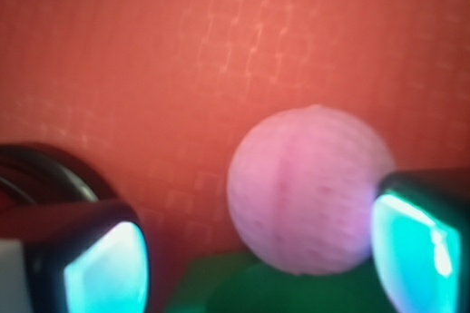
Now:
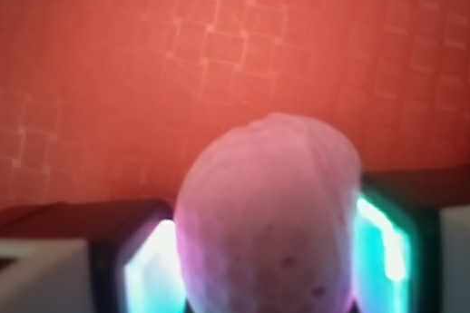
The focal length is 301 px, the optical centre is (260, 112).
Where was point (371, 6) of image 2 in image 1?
[405, 18]
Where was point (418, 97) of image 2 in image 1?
[440, 89]
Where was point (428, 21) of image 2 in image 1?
[450, 30]
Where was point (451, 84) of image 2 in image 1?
[467, 80]
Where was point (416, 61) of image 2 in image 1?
[440, 61]
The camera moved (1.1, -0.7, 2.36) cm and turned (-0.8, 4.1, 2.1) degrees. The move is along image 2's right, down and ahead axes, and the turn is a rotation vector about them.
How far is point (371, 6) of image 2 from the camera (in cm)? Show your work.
Match in image 1: (405, 18)
Lens distortion: small
Corrected for the turn = (405, 18) rotated by (0.8, -4.1, -2.1) degrees = (376, 12)
Shift in y = 12 - 6 = 6 px, too small to triangulate
Depth by eye ≈ 7.4 cm
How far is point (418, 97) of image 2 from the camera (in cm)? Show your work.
Match in image 1: (440, 89)
Lens distortion: too large to triangulate
Depth by eye ≈ 7.2 cm
